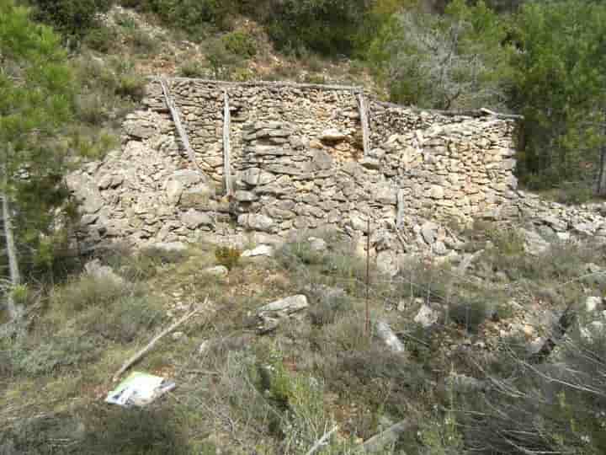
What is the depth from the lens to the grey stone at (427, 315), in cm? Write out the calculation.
Opposite edges: (417, 311), (436, 322)
True size across the line of sight ~ 26.5 cm
Size in pixels = sqrt((436 - 417)**2 + (322 - 311)**2) = 22 px
Focal length ~ 340 px
Depth = focal length * true size / size in pixels = 340 * 26.5 / 22 = 409.5 cm
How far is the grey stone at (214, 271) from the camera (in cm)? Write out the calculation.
Opposite edges: (203, 271), (228, 270)
True size across the line of sight ~ 36.4 cm
Size in pixels = sqrt((228 - 203)**2 + (271 - 270)**2) = 25 px
Depth = focal length * true size / size in pixels = 340 * 36.4 / 25 = 495.0 cm
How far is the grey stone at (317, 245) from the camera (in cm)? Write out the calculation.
Opposite edges: (309, 244), (327, 244)
True size across the line of sight ~ 29.0 cm
Size in pixels = 327 - 309 = 18 px
Depth = focal length * true size / size in pixels = 340 * 29.0 / 18 = 547.8 cm
